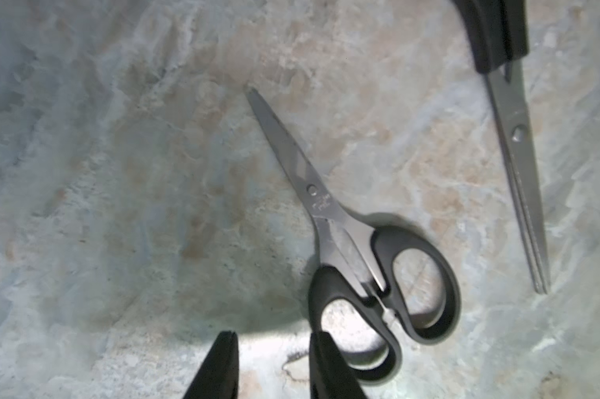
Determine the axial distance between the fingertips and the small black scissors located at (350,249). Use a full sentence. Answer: The gripper's remaining advance to be level with the small black scissors located at (350,249) is 24 millimeters.
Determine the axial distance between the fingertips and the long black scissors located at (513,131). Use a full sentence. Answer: The gripper's remaining advance to be level with the long black scissors located at (513,131) is 40 millimeters.
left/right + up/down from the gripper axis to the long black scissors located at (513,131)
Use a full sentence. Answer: The in-plane displacement from the gripper axis to the long black scissors located at (513,131) amounts to 93 millimeters to the right and 63 millimeters up.
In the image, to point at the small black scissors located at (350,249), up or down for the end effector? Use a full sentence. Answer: In my own camera frame, to point at the small black scissors located at (350,249) I have to go up.
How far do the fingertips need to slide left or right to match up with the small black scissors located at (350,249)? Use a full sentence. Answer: The lateral offset of the small black scissors located at (350,249) from the gripper fingertips is 31 millimeters to the right.
